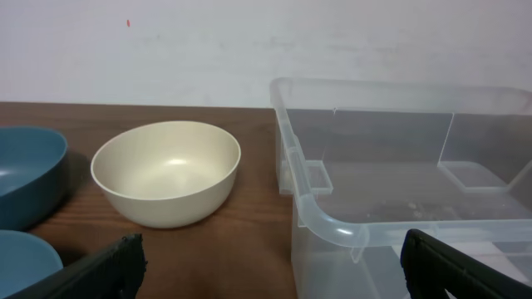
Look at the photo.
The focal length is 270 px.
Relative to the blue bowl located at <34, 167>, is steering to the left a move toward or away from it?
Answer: toward
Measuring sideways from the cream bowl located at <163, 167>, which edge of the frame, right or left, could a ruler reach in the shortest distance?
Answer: left
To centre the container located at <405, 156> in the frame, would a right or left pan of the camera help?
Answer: right
